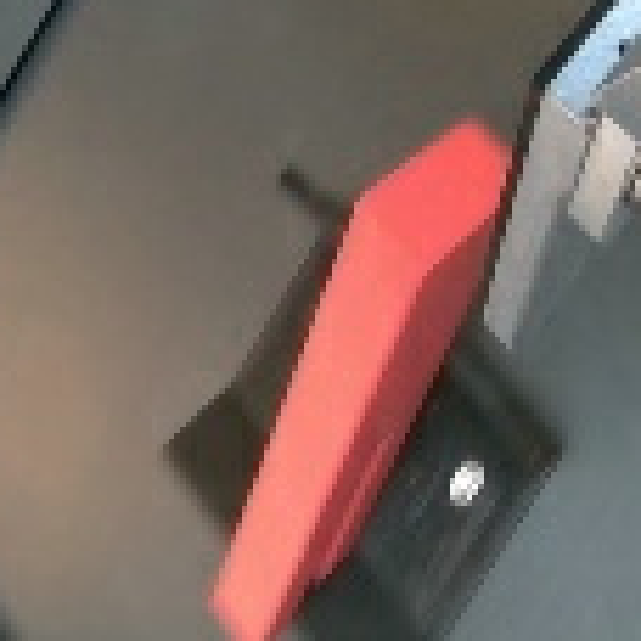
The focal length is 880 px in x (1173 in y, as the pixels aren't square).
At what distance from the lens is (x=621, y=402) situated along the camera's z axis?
1.147ft

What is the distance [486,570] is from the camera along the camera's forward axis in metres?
0.355

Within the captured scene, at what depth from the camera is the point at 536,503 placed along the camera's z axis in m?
0.357

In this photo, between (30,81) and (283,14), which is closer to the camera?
(283,14)

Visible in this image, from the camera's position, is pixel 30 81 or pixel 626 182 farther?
pixel 30 81

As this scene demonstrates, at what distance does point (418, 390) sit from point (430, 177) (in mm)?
74

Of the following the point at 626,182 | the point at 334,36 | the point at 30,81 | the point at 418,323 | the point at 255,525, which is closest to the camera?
the point at 626,182

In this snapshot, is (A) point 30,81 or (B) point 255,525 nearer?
(B) point 255,525

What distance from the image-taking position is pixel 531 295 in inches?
4.90

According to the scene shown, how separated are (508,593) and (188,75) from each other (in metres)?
0.223

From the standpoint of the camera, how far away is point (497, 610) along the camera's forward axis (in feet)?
1.179

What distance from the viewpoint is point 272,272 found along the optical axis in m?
0.394

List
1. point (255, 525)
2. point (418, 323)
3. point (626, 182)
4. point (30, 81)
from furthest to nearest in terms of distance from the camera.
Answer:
point (30, 81) > point (255, 525) > point (418, 323) > point (626, 182)

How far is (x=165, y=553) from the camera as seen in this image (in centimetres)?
40.2

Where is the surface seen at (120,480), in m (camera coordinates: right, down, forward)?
(-0.094, 0.056, 0.411)

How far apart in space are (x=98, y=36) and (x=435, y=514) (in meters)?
0.236

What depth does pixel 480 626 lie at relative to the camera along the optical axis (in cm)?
36.1

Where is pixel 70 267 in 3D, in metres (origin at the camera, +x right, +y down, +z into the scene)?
(-0.123, -0.020, 0.424)

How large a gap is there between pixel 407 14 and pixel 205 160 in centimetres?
10.5

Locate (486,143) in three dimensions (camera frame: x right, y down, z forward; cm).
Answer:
(5.1, -4.1, 27.2)

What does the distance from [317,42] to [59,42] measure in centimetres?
13.8

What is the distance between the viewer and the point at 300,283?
382mm

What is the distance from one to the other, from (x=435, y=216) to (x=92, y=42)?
0.822 feet
